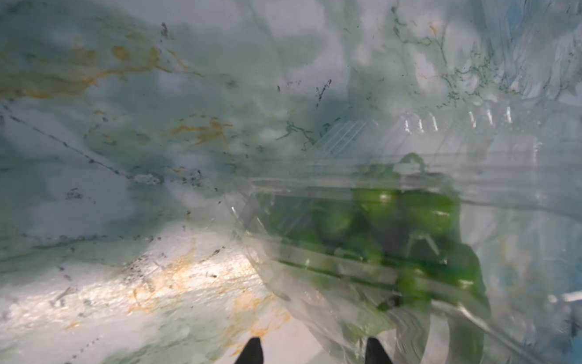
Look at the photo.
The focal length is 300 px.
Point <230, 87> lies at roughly 12.9 cm from the camera.
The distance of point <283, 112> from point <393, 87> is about 7.7 cm.
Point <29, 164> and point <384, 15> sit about 17.2 cm from each other.
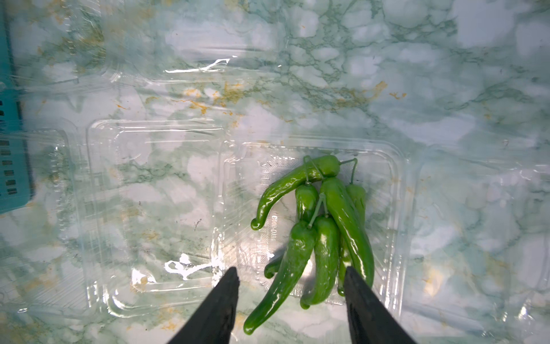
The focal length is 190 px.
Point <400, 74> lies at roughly 16.9 cm from the camera.
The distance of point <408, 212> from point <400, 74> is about 11.5 cm.
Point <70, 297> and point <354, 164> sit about 36.4 cm from each other.
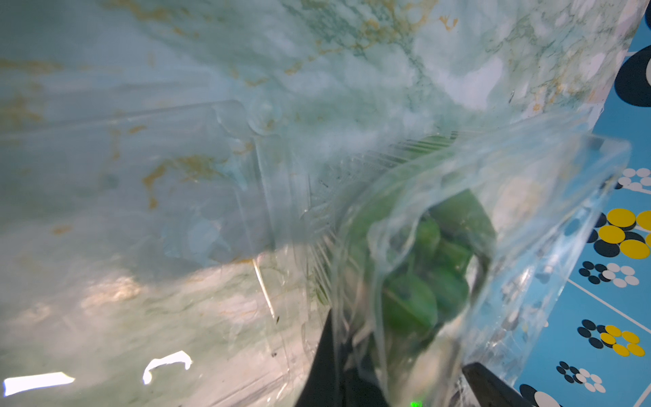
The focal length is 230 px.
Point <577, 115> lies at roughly 26.2 cm from the camera.
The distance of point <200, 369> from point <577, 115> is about 40.7 cm.
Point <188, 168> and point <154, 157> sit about 0.9 cm from each other.
